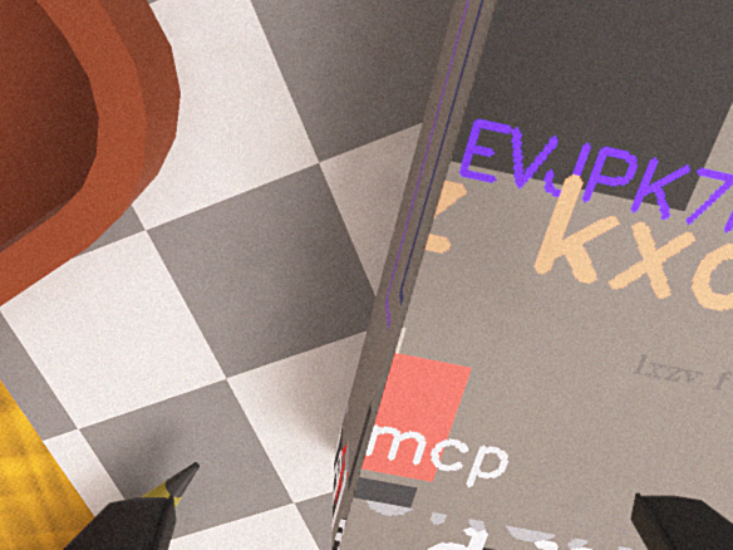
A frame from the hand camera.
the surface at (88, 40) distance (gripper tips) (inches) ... 3.2
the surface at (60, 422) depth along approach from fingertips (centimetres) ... 6.3
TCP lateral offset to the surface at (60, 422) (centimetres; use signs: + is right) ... -7.2
